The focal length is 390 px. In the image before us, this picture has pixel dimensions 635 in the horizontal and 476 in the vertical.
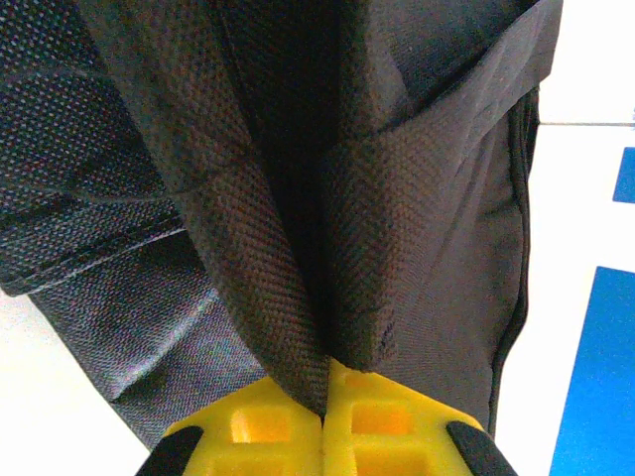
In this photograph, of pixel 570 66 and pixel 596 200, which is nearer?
pixel 570 66

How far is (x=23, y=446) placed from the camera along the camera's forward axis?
0.370 ft

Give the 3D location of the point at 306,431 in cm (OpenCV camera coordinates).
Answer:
(-0.2, 3.2, 6.3)

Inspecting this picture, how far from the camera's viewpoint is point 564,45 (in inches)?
20.39

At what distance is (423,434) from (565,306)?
2.313ft

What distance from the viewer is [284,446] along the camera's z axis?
0.06m

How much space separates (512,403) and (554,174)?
0.41m

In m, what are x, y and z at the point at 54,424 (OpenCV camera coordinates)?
(-0.081, 0.057, 0.118)

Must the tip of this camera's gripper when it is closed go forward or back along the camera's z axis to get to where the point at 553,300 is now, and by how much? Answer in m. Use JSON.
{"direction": "forward", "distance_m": 0.558}

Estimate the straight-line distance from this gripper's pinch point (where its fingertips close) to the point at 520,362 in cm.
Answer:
68.1

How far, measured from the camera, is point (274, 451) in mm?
59

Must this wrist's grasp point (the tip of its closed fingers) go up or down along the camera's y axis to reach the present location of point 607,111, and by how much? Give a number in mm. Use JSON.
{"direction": "up", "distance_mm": 241}

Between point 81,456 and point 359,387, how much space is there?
0.11 metres

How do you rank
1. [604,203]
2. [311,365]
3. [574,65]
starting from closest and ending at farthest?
1. [311,365]
2. [574,65]
3. [604,203]

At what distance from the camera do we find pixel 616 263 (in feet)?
2.03

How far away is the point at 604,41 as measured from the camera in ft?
1.62

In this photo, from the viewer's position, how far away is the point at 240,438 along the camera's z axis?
6.8 centimetres

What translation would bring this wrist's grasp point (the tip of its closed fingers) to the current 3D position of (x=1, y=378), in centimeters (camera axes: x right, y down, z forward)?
(-8.8, 0.4, 1.2)

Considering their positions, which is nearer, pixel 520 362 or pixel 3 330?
pixel 3 330

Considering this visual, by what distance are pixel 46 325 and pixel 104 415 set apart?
0.127 feet

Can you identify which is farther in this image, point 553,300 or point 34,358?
point 553,300

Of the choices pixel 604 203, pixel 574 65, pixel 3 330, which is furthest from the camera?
pixel 604 203

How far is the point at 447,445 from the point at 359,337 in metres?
0.03

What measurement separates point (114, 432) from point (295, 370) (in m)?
0.10

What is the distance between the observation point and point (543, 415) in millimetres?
622

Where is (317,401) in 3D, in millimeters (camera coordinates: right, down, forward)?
(0, 29, 70)

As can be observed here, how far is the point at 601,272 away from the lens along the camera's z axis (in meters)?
0.62
